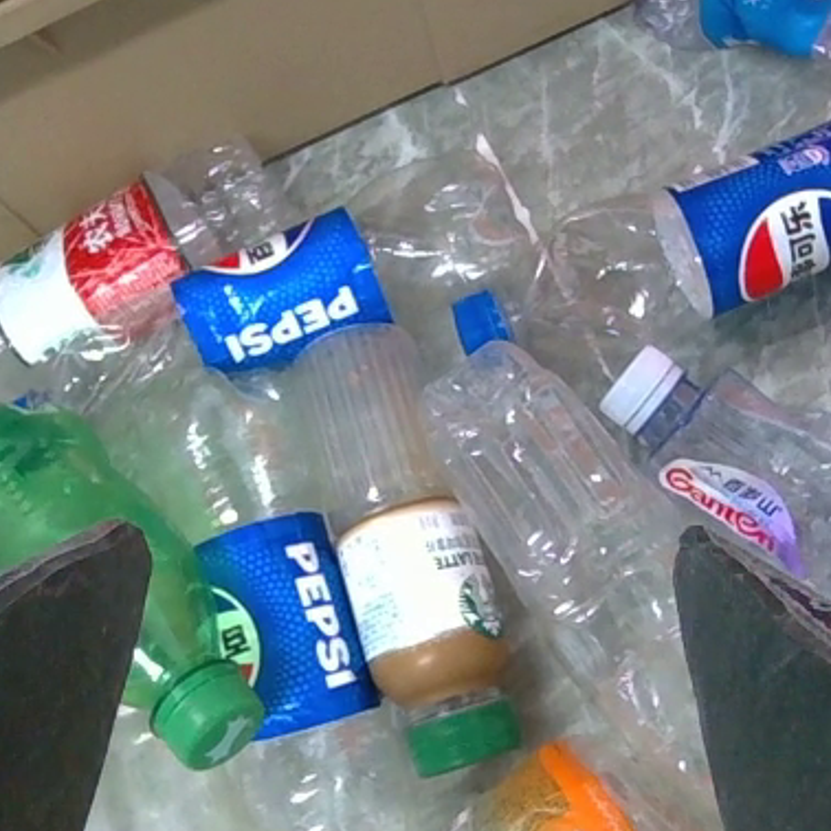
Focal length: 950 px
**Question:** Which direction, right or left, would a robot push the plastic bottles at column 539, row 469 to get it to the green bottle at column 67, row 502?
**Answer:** left

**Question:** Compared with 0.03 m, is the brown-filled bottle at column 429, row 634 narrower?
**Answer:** no

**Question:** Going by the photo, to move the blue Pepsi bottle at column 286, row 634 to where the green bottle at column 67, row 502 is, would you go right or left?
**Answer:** left

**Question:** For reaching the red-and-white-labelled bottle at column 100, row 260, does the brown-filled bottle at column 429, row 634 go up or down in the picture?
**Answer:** up

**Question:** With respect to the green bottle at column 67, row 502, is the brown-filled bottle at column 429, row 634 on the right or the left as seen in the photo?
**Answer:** right

